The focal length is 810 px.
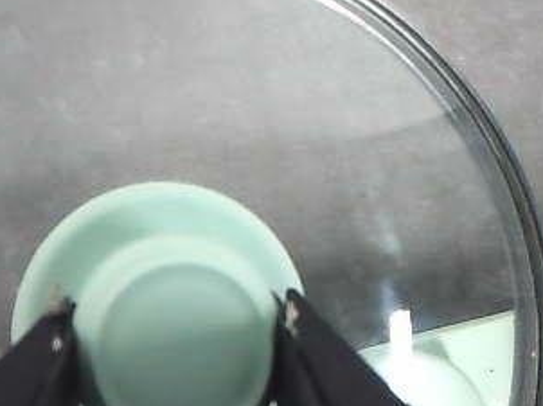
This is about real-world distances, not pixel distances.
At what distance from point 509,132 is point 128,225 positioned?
36.8cm

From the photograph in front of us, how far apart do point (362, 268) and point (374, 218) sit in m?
0.03

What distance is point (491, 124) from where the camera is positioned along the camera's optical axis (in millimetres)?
164

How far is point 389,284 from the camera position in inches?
15.78

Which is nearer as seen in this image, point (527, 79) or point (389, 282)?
point (389, 282)

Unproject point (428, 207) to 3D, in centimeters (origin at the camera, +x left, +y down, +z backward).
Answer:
(-7.6, 0.2, -41.1)

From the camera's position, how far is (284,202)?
1.307 feet

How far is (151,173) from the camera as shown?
1.214 feet

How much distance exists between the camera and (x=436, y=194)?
1.359 ft

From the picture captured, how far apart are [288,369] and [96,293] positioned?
2.7cm

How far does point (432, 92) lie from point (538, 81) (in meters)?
0.32

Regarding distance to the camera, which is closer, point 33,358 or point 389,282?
point 33,358

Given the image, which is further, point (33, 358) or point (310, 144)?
point (310, 144)

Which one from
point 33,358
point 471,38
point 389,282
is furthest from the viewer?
point 471,38

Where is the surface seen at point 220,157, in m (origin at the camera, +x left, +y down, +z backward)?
(0.025, -0.022, -0.393)

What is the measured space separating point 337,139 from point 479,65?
10.1cm

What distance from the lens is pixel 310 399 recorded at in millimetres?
99

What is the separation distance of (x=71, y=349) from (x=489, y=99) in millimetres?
378

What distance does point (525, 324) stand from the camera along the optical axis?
16.2 centimetres

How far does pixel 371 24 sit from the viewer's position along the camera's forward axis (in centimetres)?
16.3

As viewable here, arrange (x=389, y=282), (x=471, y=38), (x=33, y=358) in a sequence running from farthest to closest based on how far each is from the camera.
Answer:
(x=471, y=38) > (x=389, y=282) > (x=33, y=358)

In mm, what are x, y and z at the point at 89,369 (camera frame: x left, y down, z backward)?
(24, 21, -106)

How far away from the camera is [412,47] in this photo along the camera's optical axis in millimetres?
163
